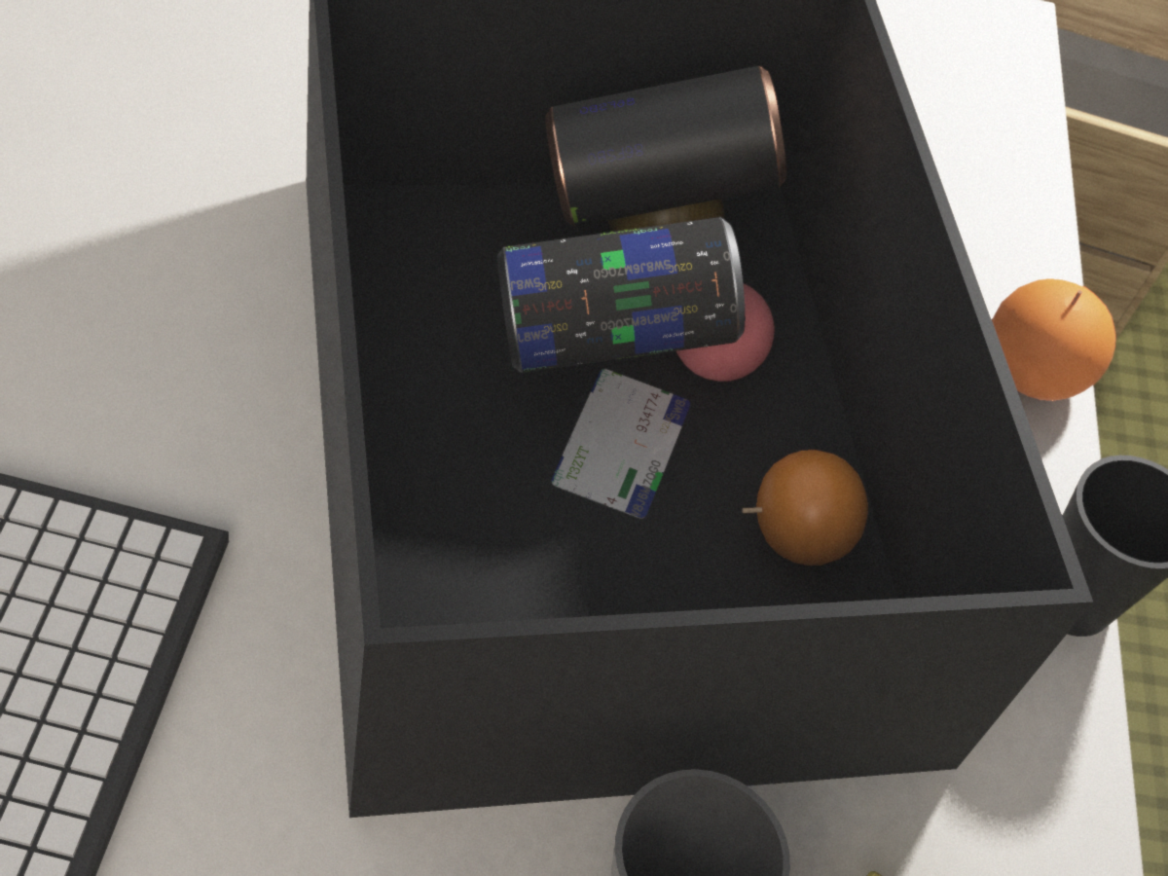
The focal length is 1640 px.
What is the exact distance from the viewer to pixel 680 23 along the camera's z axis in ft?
2.979

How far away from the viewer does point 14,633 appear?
76.7cm

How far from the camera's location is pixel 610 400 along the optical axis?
0.911 meters

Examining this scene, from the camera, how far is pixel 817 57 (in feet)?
3.098

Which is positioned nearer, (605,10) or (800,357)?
(605,10)

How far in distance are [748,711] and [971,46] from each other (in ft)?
1.997

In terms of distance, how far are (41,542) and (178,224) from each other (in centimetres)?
23.0

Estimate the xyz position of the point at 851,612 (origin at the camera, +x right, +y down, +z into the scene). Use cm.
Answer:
(10.7, 7.0, 65.8)

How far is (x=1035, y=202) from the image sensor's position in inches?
41.70

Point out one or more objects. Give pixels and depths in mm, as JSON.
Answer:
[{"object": "card", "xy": [621, 443], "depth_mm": 895}]

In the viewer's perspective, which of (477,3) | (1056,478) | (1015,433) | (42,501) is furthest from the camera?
(1056,478)

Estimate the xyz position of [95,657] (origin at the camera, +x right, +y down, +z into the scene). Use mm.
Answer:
(-227, 102, 763)

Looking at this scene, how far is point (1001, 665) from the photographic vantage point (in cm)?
71.8

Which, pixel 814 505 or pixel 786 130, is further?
pixel 786 130

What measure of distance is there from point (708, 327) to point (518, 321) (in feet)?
0.319

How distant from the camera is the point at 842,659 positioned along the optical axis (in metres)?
0.689

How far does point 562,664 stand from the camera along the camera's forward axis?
65.5 cm

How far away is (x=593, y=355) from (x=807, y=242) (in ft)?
0.669
